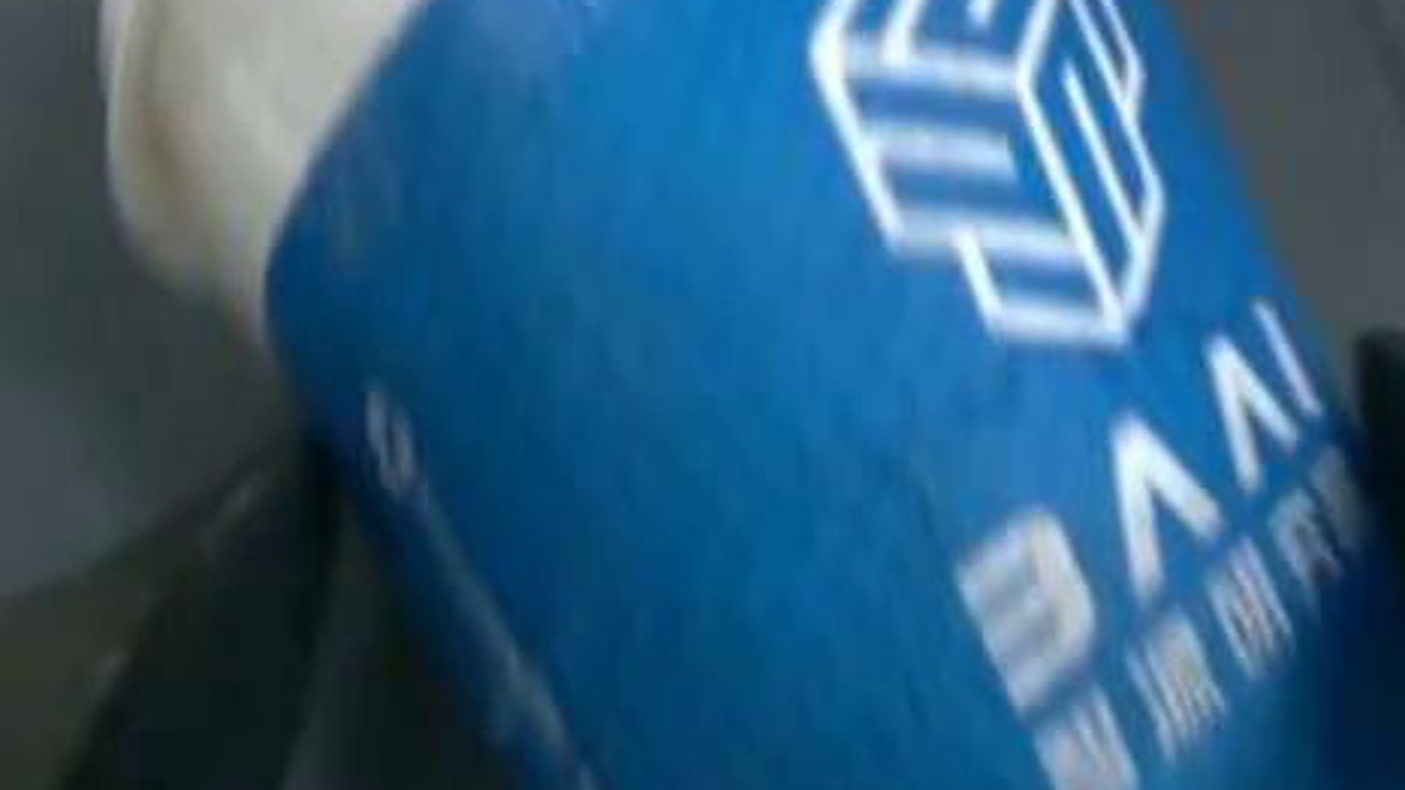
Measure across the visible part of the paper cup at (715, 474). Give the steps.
Actual span ≈ 7.1 cm
Edges: (413, 599), (1269, 247)
Span in the image = √((1269 − 413)² + (599 − 247)²) = 926 px
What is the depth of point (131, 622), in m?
0.099
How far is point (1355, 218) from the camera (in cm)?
21.0
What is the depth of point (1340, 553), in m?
0.111
